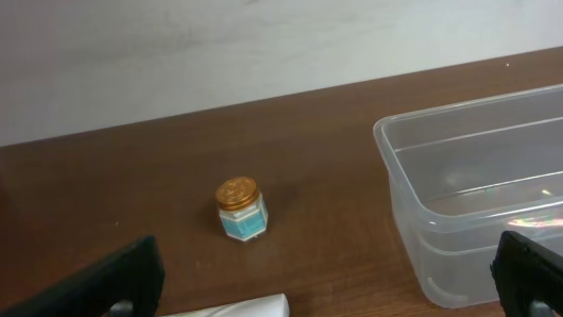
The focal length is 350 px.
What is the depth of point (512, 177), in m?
0.348
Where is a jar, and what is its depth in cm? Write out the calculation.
Position in the image: (243, 215)
Endpoints: (231, 179), (251, 237)
Size in the image = √((251 − 231)² + (237 − 179)²) = 61 px
Real size ≈ 5.8 cm
Distance from the camera = focal length × real size / size in the image = 350 × 5.8 / 61 = 33.3 cm
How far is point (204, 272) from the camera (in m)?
0.308
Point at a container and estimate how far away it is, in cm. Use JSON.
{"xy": [539, 162], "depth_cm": 34.3}
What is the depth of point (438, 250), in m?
0.212
